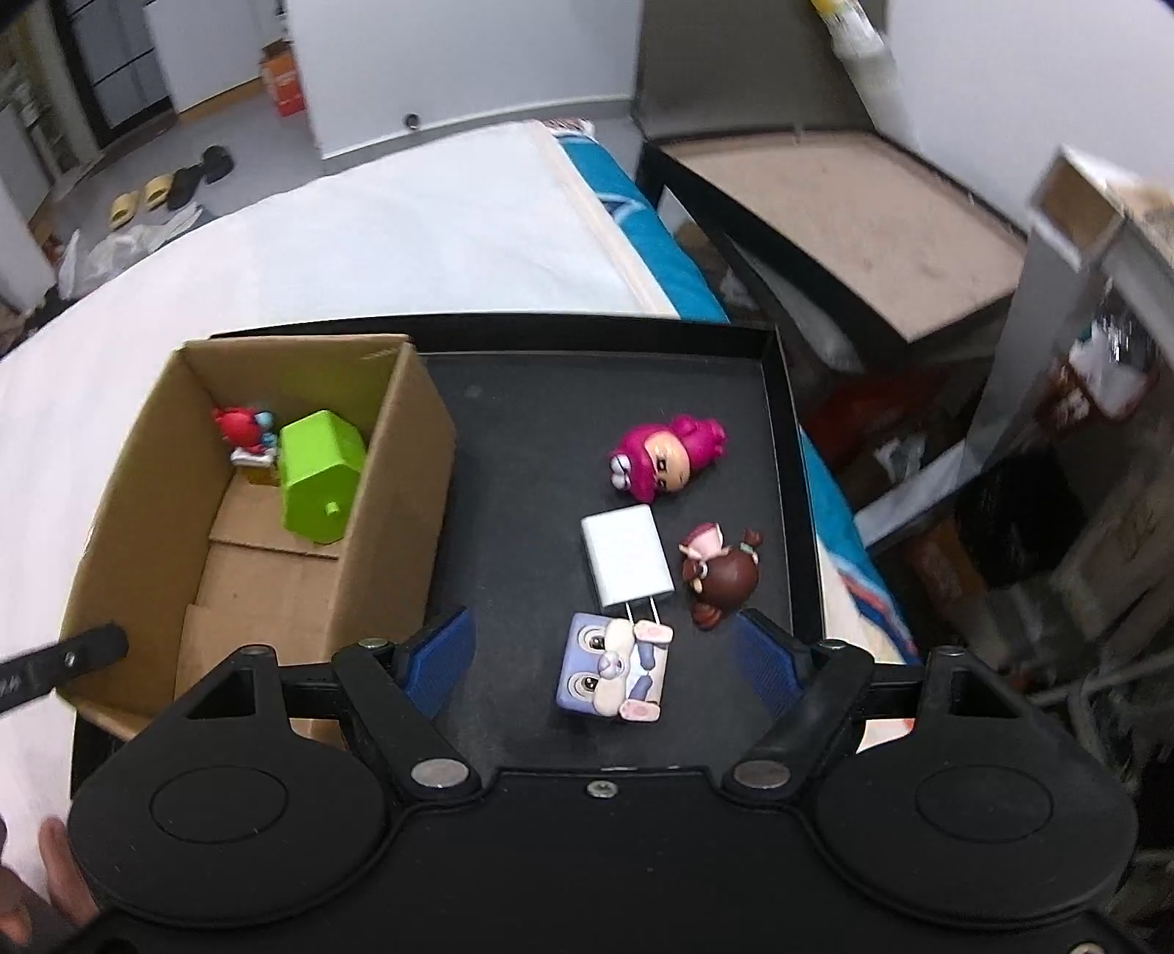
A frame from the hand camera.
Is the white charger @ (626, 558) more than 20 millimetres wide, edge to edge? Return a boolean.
true
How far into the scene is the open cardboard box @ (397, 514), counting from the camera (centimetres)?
approximately 21.9 centimetres
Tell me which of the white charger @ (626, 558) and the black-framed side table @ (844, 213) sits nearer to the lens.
the white charger
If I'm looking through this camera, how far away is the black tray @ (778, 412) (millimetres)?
approximately 319 millimetres
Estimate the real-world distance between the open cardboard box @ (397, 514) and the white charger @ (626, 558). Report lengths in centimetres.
approximately 11.2 centimetres
